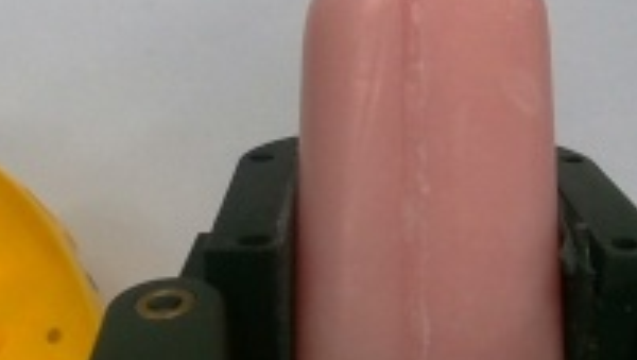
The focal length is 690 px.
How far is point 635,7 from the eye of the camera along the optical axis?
26.5 cm

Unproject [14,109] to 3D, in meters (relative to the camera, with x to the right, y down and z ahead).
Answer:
(-0.106, -0.024, 0.250)

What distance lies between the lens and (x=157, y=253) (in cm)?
22.7

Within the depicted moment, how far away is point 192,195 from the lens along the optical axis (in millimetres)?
236

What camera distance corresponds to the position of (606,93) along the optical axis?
9.79 inches

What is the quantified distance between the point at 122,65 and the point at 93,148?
3.4cm

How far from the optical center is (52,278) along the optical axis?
19.6 centimetres

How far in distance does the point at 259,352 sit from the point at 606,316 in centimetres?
3.8

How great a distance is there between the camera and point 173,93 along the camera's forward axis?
0.827 ft

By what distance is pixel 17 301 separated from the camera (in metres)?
0.20

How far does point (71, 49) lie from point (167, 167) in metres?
0.06

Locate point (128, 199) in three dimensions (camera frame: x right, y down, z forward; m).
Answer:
(-0.063, 0.007, 0.235)

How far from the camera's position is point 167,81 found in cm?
25.4

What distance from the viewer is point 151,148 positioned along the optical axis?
9.58 inches

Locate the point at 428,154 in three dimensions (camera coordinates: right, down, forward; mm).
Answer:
(11, -2, 69)
